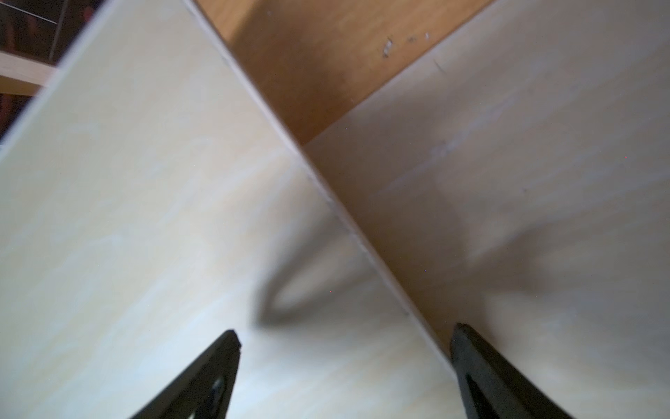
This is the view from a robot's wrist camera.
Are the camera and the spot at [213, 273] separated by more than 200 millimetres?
No
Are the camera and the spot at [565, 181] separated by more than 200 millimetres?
No
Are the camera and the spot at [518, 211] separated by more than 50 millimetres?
Yes
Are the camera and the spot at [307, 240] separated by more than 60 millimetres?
Yes
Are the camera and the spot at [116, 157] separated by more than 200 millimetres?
No
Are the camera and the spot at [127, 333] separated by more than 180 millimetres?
No
